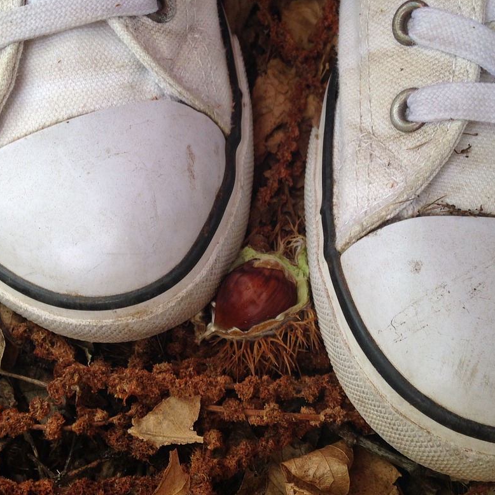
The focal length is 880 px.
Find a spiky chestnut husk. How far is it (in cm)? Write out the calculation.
Pixel: (275, 304)
Opposite edges: (242, 375), (288, 238)
Apparent size = √((288 − 242)² + (375 − 238)²) = 145 px
Real size ≈ 4.5 cm
Depth = focal length × real size ÷ apparent size = 880 × 4.5 ÷ 145 = 27.3 cm
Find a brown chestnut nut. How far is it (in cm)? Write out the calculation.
Pixel: (252, 296)
Opposite edges: (216, 312), (292, 279)
Apparent size = √((292 − 216)² + (312 − 279)²) = 83 px
Real size ≈ 2.6 cm
Depth = focal length × real size ÷ apparent size = 880 × 2.6 ÷ 83 = 27.6 cm
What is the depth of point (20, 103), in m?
0.24
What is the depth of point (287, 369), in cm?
27.6
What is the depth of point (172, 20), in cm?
25.3
